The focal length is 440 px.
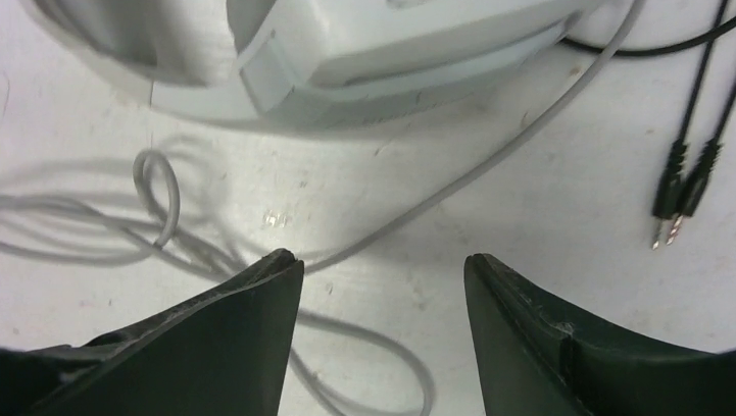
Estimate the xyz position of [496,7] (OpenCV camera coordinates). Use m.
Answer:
(0.032, -0.050, 0.109)

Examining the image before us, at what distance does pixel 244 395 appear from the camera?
94mm

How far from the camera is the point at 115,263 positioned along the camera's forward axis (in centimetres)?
21.9

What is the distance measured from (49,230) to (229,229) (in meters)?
0.09

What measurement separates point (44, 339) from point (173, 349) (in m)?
0.21

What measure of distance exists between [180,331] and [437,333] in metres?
0.15

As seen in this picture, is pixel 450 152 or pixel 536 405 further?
pixel 450 152

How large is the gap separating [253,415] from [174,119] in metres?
0.15

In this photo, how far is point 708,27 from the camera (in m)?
0.17

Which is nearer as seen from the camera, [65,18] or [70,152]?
[65,18]

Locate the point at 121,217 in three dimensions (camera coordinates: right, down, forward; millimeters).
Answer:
(-116, 5, 214)

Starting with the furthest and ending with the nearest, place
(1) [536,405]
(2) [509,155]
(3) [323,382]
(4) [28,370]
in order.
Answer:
(3) [323,382], (2) [509,155], (1) [536,405], (4) [28,370]

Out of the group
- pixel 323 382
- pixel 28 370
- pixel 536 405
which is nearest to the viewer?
pixel 28 370

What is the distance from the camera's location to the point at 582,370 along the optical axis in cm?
5.9

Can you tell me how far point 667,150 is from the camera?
18.6 cm

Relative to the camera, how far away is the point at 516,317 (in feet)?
0.29

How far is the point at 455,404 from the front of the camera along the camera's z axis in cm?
21.9

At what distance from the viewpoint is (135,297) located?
0.22 meters

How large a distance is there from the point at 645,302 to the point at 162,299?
0.760ft

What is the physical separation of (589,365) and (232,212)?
17.9cm

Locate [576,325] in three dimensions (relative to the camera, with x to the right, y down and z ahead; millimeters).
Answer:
(39, 22, 80)

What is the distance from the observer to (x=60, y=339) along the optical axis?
0.755 ft

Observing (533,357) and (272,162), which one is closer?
(533,357)
